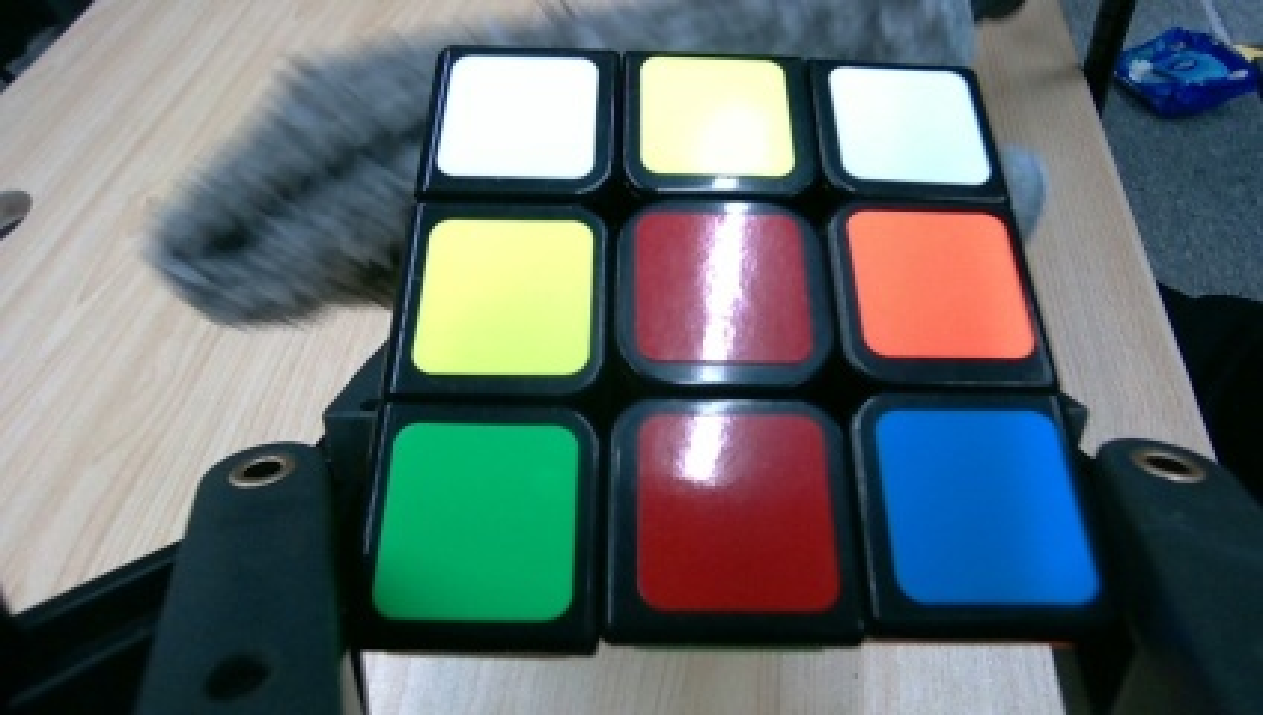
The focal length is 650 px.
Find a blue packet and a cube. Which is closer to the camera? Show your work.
Blue packet: pixel (1187, 70), depth ≈ 110.0 cm
Cube: pixel (722, 338), depth ≈ 7.4 cm
Depths: 7.4 < 110.0
Answer: cube
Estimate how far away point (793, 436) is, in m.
0.07
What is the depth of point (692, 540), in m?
0.07
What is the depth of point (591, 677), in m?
0.17
